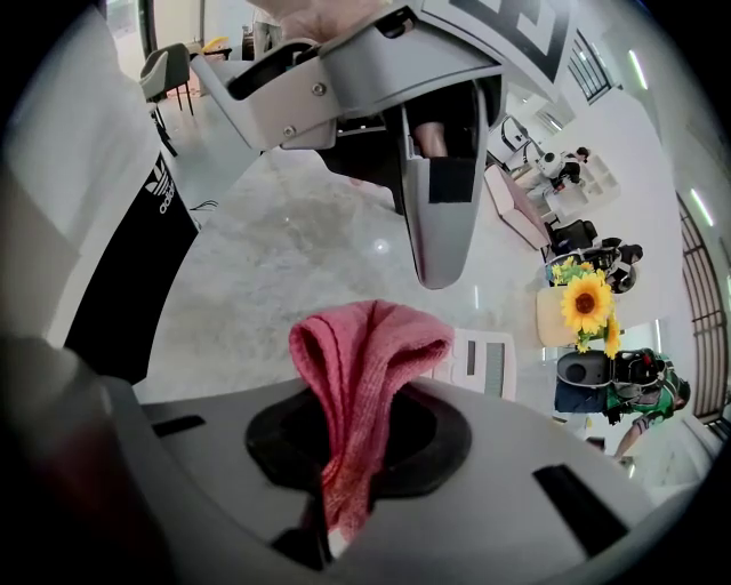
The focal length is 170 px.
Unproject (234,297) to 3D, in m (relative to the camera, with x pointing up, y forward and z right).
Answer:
(-0.008, 0.105, -0.091)

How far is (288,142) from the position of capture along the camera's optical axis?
66mm

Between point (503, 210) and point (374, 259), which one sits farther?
point (503, 210)

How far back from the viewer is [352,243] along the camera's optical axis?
5.91 inches

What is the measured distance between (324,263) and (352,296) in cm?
3.5

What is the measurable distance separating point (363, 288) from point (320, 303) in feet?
0.12

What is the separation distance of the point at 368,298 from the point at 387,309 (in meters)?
0.03

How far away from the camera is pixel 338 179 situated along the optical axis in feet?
0.54

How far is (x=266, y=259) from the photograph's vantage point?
120 millimetres

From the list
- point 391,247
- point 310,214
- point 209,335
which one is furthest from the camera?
point 391,247

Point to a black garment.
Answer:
[120,286]

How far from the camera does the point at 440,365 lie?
123 millimetres

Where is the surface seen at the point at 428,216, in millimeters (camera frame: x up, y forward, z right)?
(28, 64, 26)

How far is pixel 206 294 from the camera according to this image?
9.7 centimetres

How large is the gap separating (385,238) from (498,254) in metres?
0.22

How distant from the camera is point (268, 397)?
6.6 centimetres

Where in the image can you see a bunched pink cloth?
[369,350]

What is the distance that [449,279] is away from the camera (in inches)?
3.50

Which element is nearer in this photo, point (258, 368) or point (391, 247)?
point (258, 368)
